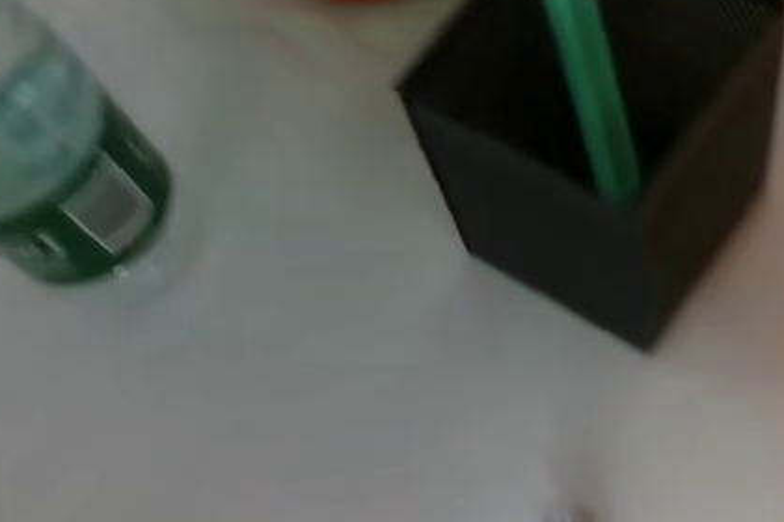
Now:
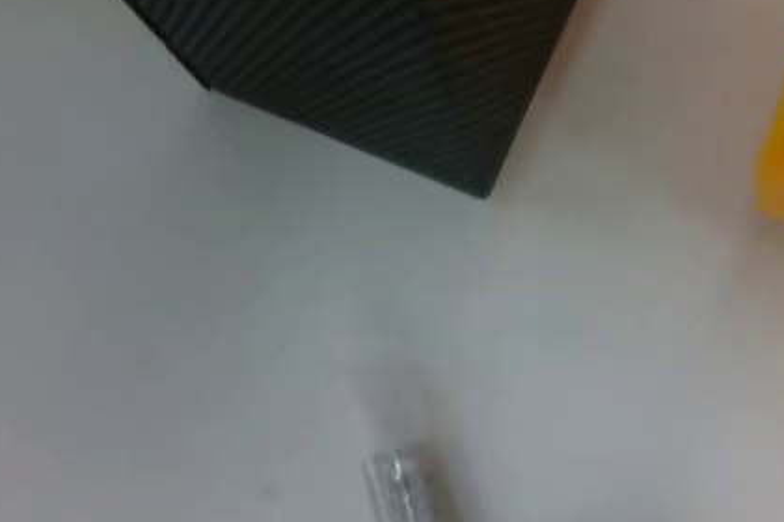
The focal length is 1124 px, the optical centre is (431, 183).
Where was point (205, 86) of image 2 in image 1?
[472, 253]
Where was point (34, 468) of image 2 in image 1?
[331, 486]
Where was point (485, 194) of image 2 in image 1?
[648, 352]
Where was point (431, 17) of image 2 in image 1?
[639, 241]
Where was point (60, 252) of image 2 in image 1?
[364, 348]
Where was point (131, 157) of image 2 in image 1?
[416, 293]
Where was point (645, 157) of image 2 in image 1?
[765, 345]
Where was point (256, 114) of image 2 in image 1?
[502, 276]
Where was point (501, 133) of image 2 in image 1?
[668, 313]
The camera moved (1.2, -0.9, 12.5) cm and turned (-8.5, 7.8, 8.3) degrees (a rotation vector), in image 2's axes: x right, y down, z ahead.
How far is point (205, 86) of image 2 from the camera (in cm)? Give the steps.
In image 1: (472, 253)
Lens distortion: small
Without the rotation = (472, 253) rotated by (8.5, -7.8, -8.3) degrees = (316, 91)
Parallax in x = 316 - 205 = 111 px
Pixels from centre = 316 - 431 = -115 px
Depth = (focal length · move right - pixels from centre · move ahead) / parallax = (1124 · 1.2 - (-115) · 12.5) / 111 = (1348.8 - (-1437.5)) / 111 = 2786.3 / 111 = 25.1 cm
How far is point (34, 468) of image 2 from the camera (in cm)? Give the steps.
In image 1: (331, 486)
Lens distortion: small
Without the rotation = (331, 486) rotated by (8.5, -7.8, -8.3) degrees = (212, 339)
Parallax in x = 212 - 34 = 178 px
Pixels from centre = 212 - 431 = -219 px
Depth = (focal length · move right - pixels from centre · move ahead) / parallax = (1124 · 1.2 - (-219) · 12.5) / 178 = (1348.8 - (-2737.5)) / 178 = 4086.3 / 178 = 23.0 cm
